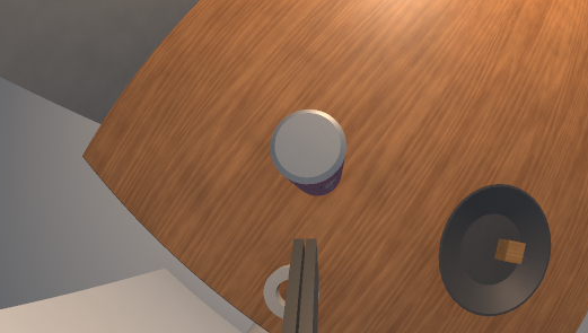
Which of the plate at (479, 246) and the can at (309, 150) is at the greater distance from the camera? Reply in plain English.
In this photo, of the plate at (479, 246) and the can at (309, 150), the more distant one is the plate.

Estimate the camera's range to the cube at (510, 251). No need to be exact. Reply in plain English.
The estimated depth of the cube at (510, 251) from the camera is 27 cm.

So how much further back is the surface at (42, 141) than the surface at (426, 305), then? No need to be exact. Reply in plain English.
In this image, the surface at (42, 141) is behind the surface at (426, 305) by roughly 82 cm.

